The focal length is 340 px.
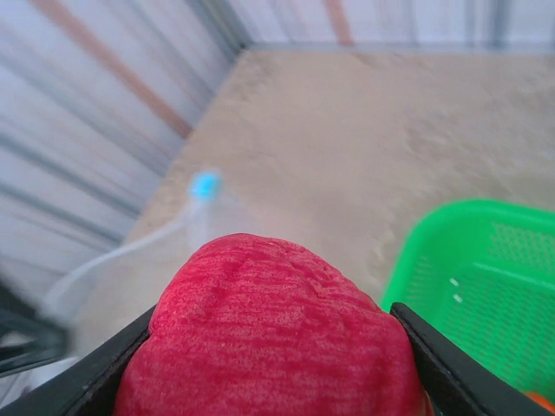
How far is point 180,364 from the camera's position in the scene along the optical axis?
6.3cm

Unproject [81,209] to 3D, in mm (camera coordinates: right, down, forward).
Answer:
(-394, 7, 687)

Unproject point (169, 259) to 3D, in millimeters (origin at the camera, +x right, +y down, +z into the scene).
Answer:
(-192, 97, 617)

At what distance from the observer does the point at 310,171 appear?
560 mm

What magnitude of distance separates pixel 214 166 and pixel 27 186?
0.333 m

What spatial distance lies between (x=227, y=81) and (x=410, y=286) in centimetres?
62.4

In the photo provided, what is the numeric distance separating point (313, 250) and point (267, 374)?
0.434 metres

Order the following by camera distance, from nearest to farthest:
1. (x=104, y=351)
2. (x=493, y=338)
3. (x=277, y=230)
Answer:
1. (x=104, y=351)
2. (x=493, y=338)
3. (x=277, y=230)

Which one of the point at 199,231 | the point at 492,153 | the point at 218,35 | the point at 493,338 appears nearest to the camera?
the point at 493,338

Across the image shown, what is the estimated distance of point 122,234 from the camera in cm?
77.2

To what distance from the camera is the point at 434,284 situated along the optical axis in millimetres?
379

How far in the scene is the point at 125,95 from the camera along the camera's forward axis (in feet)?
2.257

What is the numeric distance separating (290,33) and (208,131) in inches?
10.89

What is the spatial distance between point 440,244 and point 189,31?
68.6 cm

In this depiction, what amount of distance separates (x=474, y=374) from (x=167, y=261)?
0.603 metres

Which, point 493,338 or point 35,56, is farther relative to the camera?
point 35,56

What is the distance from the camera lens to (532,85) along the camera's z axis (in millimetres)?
454

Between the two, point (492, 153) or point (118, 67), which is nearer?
point (492, 153)

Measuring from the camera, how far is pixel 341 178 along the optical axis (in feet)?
1.727

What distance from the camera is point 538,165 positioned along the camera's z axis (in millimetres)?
407

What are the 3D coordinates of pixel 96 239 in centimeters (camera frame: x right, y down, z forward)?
(-38.4, 7.3, 73.1)

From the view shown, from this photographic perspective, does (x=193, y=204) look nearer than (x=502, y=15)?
No

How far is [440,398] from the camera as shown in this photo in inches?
2.78
